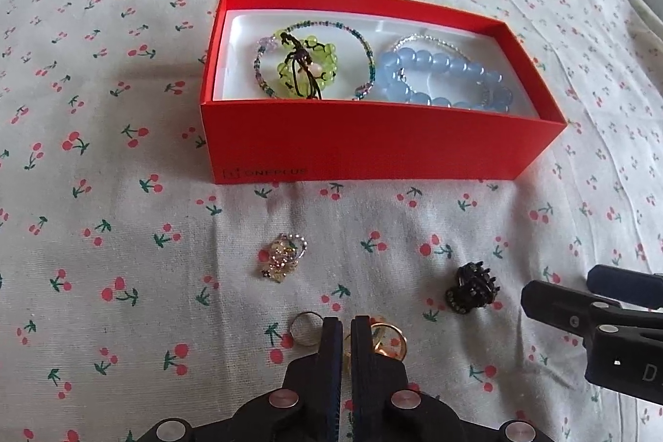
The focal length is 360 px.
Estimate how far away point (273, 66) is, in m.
0.161
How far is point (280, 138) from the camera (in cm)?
14.5
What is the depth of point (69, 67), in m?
0.165
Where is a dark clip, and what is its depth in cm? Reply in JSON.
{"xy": [472, 287], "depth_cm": 16.4}
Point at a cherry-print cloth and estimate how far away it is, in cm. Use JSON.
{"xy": [106, 192], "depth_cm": 14.5}
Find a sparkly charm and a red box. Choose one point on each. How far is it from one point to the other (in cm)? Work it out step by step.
Sparkly charm: at (282, 258), depth ~ 16.1 cm
Red box: at (380, 143), depth ~ 15.8 cm
Difference in the image plane ~ 6.8 cm
Depth difference = 16.1 - 15.8 = 0.3 cm
Total distance = sqrt(difference in the image plane**2 + depth difference**2) = sqrt(6.8**2 + 0.3**2) = 6.8 cm
